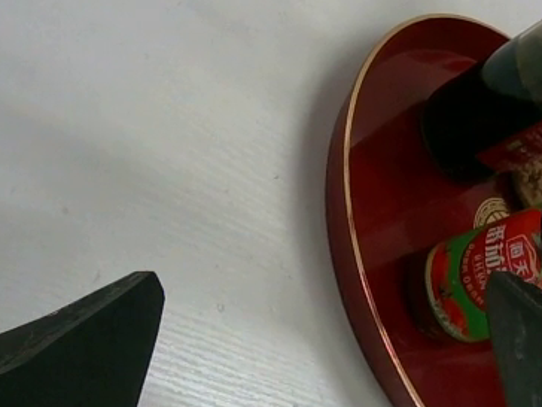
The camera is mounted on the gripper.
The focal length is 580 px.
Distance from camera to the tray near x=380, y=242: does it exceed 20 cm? Yes
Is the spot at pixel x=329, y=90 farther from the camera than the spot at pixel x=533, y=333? Yes
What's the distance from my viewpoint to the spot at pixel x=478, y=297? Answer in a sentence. The spot at pixel x=478, y=297 sits 24.8 cm from the camera.
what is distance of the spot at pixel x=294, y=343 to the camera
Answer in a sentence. Along the camera's viewing axis, the spot at pixel x=294, y=343 is 24.5 cm out.
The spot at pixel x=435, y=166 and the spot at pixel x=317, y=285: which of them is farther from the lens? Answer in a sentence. Of the spot at pixel x=435, y=166 and the spot at pixel x=317, y=285, the more distant from the viewpoint is the spot at pixel x=435, y=166.
